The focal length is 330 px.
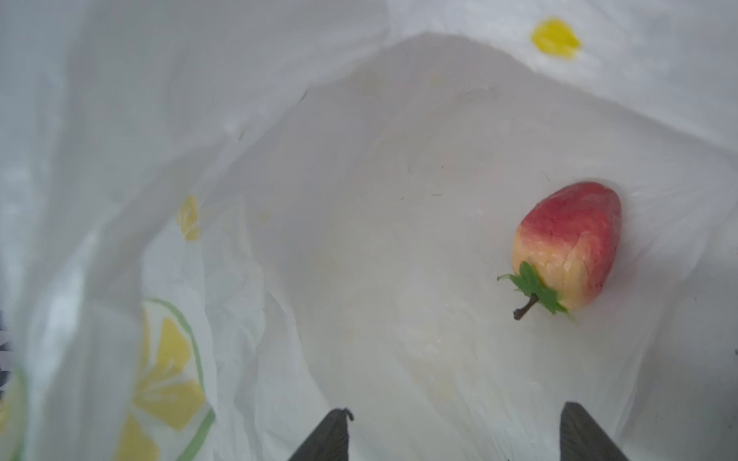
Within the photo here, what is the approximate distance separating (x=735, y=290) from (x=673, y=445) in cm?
7.4

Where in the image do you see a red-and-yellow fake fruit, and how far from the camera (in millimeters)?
(569, 247), 152 millimeters

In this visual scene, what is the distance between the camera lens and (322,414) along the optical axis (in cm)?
25.8

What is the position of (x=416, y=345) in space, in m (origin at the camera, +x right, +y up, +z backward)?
(0.035, -0.075, -0.227)

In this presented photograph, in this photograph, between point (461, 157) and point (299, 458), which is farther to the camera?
point (461, 157)

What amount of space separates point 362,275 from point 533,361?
14.6cm

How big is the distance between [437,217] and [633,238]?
0.421 ft

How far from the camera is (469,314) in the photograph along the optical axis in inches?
8.28

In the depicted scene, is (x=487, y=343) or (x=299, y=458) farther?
(x=487, y=343)

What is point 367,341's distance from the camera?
254mm

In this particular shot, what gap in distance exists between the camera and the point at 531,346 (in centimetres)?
18.1

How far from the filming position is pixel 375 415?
0.230 meters

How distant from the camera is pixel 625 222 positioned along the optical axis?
0.168 m

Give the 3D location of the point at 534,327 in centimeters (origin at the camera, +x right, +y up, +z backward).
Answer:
(9.8, -5.4, -18.2)

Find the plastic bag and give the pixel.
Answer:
[346, 237]

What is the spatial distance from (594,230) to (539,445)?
110 millimetres

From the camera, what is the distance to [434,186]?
26.3 cm

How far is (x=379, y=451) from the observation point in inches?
8.64

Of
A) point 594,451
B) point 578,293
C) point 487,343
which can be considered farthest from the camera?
point 487,343
